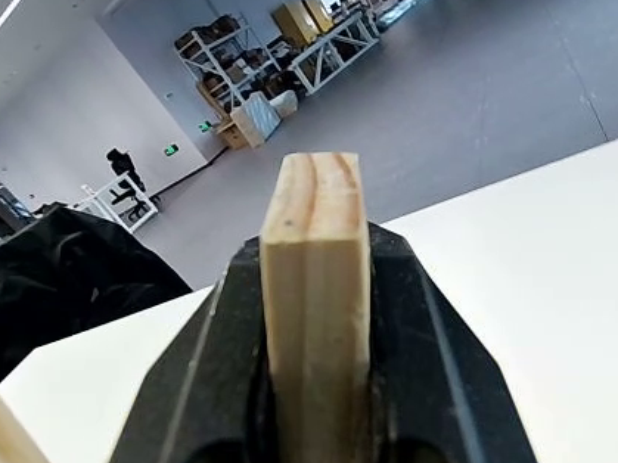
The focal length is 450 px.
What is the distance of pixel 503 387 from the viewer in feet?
0.203

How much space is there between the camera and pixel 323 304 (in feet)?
0.193

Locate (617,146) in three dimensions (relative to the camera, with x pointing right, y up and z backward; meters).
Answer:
(0.227, 0.063, -0.326)

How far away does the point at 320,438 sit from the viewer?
0.064m

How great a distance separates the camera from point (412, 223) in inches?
16.29

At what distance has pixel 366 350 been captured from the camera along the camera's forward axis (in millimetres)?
60

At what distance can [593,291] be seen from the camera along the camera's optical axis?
24.9cm

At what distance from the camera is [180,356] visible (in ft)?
0.216

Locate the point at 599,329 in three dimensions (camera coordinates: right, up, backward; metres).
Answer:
(0.149, -0.050, -0.232)

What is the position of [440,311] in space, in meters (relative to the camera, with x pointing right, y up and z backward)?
(0.019, -0.012, -0.065)

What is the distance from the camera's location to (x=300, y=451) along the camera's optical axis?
2.53 inches

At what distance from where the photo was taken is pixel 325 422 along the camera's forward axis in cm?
6.3
